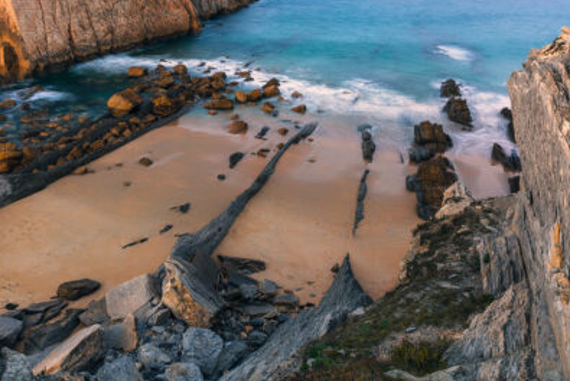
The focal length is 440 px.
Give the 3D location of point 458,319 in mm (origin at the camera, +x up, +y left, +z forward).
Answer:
(-2950, -3913, 11688)

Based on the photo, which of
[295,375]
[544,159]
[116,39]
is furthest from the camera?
[116,39]

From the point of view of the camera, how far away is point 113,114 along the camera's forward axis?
33.1 meters

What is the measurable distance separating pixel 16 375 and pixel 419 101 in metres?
38.0

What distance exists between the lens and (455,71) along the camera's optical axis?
164 ft

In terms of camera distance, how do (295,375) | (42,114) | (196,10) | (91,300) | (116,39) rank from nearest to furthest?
(295,375), (91,300), (42,114), (116,39), (196,10)

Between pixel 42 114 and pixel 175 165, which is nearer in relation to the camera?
pixel 175 165

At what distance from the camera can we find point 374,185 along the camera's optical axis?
2530 cm

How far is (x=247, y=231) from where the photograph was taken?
66.0ft

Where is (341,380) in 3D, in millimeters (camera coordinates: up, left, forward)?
(-3663, -973, 9433)

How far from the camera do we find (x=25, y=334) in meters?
13.0

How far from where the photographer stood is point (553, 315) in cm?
885

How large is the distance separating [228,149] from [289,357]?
18.9m

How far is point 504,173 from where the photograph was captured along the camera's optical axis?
27.6 meters

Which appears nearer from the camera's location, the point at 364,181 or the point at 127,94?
the point at 364,181

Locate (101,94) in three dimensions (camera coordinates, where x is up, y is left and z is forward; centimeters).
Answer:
(906, 1739, 3815)

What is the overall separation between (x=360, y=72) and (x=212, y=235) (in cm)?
3597

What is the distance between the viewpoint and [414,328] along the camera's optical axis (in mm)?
11681

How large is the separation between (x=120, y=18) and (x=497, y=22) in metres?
62.2

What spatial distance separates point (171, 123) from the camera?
3228cm

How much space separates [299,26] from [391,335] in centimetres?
6929

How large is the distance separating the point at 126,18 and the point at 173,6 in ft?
31.3

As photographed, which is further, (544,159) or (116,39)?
(116,39)
